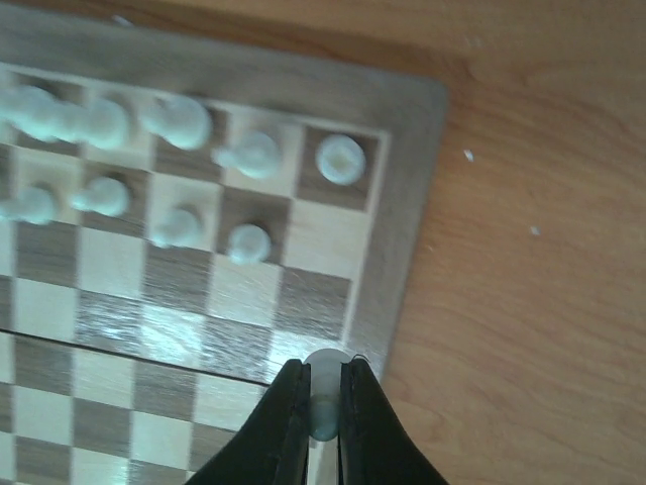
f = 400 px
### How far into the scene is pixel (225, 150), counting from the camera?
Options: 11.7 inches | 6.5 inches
6.5 inches

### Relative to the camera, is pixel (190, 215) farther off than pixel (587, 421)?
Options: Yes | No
No

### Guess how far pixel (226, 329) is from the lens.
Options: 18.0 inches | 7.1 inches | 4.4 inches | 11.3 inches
7.1 inches

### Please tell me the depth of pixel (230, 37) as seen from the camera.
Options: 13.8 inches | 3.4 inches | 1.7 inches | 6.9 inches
6.9 inches

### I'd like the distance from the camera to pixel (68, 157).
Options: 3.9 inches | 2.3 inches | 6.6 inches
6.6 inches

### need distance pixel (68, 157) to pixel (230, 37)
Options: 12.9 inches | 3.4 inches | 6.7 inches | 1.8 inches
3.4 inches

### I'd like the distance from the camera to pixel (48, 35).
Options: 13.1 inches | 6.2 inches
6.2 inches

